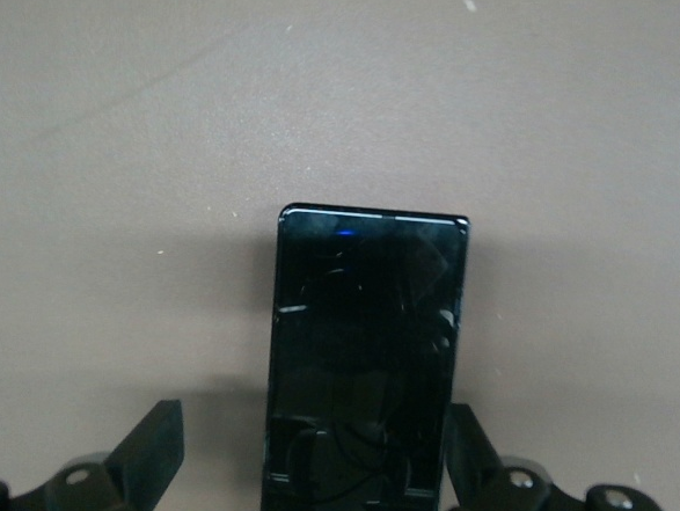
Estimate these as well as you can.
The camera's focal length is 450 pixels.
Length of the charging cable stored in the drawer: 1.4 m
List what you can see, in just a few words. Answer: Black phone-like object, two gripper fingers, greyish surface
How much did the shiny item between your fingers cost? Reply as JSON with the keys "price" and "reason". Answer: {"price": null, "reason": "The photo doesn't show what it cost, so I can't tell."}
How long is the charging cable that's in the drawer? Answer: The charging cable in the drawer is 1.4 m long.
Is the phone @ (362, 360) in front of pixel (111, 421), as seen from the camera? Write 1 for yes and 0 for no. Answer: 1
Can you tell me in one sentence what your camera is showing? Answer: A glossy black rectangular object that looks like a phone lies on a plain greyish surface, with my dark gripper fingers on either side of it.
